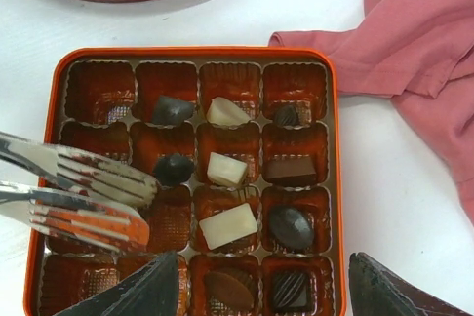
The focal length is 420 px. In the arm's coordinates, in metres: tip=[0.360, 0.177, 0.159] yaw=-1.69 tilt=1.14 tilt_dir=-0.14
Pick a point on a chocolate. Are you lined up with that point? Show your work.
Chocolate: at (291, 226)
Spot straight below the gripper: (258, 287)
Offset right in the image ≈ 0.021 m
Offset up in the image ≈ 0.040 m
Image right, in the arm's axes = (cos(yaw), sin(yaw)) = (cos(-1.69), sin(-1.69)) = (-0.119, -0.993)
Image up, in the arm's axes = (-sin(yaw), cos(yaw)) = (0.993, -0.119)
Move = offset right × image right + offset up × image up = 0.021 × (-0.119, -0.993) + 0.040 × (0.993, -0.119) = (0.037, -0.026) m
New position = tip + move = (0.360, 0.177) + (0.037, -0.026) = (0.397, 0.151) m
Distance to move = √(0.037² + (-0.026)²) = 0.045 m
Lined up (within 0.02 m)? 0.045 ≥ 0.02, so no
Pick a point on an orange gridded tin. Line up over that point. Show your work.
Orange gridded tin: at (112, 80)
Spot straight below the gripper: (258, 287)
Offset right in the image ≈ -0.100 m
Offset up in the image ≈ 0.140 m
Image right, in the arm's axes = (cos(yaw), sin(yaw)) = (cos(-1.69), sin(-1.69)) = (-0.119, -0.993)
Image up, in the arm's axes = (-sin(yaw), cos(yaw)) = (0.993, -0.119)
Move = offset right × image right + offset up × image up = -0.100 × (-0.119, -0.993) + 0.140 × (0.993, -0.119) = (0.151, 0.083) m
New position = tip + move = (0.360, 0.177) + (0.151, 0.083) = (0.511, 0.260) m
Distance to move = √(0.151² + 0.083²) = 0.172 m
Lined up before moving (within 0.02 m)? 0.172 ≥ 0.02, so no
